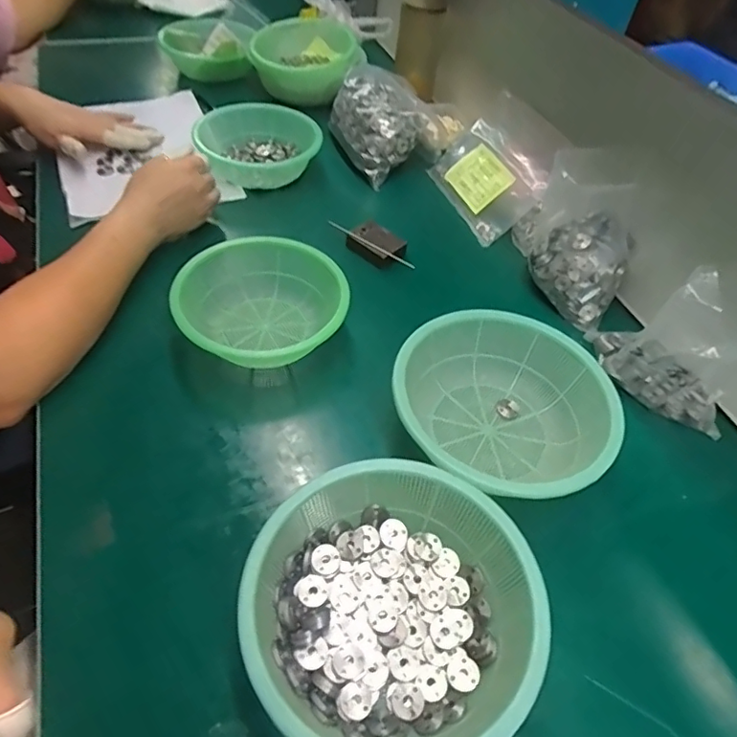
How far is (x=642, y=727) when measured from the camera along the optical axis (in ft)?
1.191

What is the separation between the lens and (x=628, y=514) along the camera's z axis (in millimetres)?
460

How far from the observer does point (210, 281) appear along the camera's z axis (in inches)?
21.83

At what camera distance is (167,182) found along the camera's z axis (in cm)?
56.3

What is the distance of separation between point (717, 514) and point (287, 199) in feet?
2.007

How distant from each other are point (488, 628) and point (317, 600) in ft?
0.397

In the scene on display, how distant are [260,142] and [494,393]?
0.524 metres

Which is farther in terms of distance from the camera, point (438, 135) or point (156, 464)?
point (438, 135)

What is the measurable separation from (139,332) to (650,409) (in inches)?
20.37

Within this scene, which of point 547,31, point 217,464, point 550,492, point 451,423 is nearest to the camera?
point 550,492

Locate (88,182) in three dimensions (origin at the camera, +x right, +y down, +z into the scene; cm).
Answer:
(-37.1, -24.7, 71.2)

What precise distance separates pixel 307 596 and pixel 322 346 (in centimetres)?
24.5

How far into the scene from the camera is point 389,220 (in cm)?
74.2

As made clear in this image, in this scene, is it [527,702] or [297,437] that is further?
[297,437]

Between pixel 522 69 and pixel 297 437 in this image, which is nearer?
pixel 297 437

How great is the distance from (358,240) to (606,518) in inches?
15.71

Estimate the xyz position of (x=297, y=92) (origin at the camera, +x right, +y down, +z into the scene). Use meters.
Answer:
(-0.120, -0.463, 0.902)

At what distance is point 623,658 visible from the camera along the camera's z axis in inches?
15.47

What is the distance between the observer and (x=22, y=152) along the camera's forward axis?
0.856 meters

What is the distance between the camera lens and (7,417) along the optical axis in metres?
0.450

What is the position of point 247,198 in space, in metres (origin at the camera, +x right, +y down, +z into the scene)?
(-0.161, -0.227, 0.717)

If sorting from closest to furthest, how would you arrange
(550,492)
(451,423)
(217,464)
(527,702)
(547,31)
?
1. (527,702)
2. (550,492)
3. (217,464)
4. (451,423)
5. (547,31)

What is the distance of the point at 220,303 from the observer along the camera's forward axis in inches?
22.10
